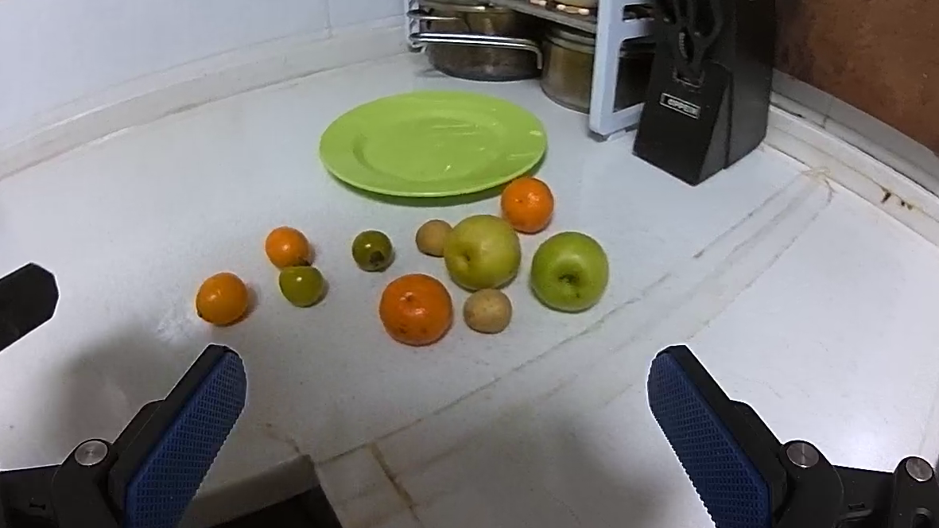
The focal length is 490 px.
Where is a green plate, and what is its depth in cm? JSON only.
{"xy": [411, 145], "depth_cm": 49.2}
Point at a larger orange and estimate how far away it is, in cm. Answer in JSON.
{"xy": [416, 309], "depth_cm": 27.2}
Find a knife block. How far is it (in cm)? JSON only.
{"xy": [699, 126], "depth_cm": 40.2}
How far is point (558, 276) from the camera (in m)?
0.287
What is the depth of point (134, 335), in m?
0.283
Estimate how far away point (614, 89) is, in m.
0.465
